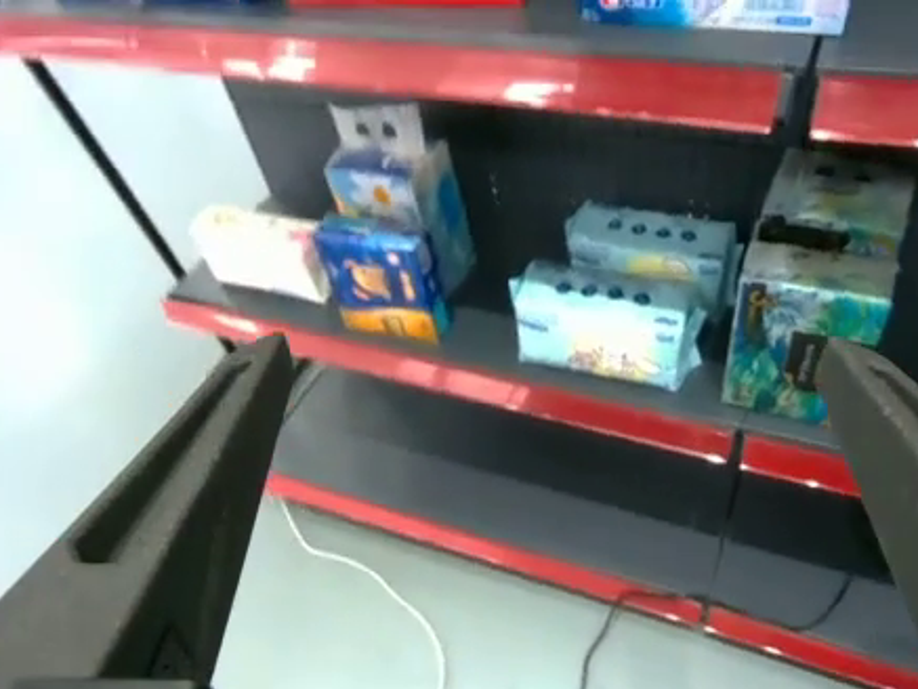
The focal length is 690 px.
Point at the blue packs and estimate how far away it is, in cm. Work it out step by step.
Location: (616, 316)
Endpoints: (514, 308), (695, 343)
Size in the image = sqrt((695 - 514)^2 + (343 - 308)^2) = 184 px
True size ≈ 20.8 cm
Depth = focal length * true size / size in the image = 690 * 20.8 / 184 = 78.0 cm
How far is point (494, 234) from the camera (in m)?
1.007
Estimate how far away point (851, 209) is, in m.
0.680
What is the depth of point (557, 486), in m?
1.160
